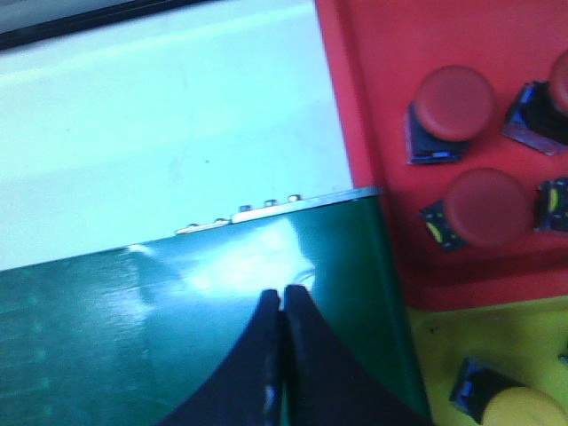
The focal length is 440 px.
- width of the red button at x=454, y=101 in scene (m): 0.037
